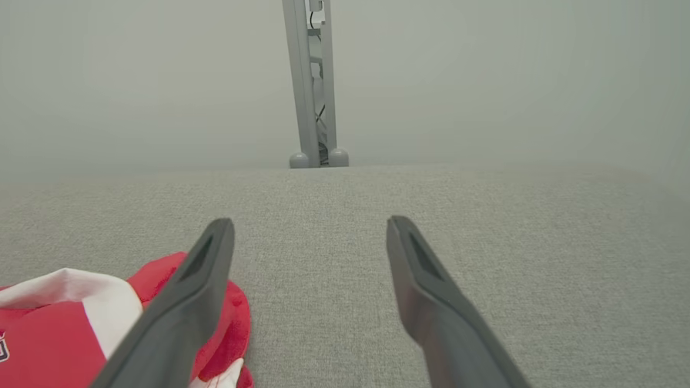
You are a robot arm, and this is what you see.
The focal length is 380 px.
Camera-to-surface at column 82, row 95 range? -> 65.4 centimetres.
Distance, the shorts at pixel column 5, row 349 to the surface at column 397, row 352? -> 20.8 centimetres.
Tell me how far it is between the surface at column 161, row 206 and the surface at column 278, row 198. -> 12.1 centimetres.
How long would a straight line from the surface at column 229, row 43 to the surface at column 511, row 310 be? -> 57.9 centimetres.
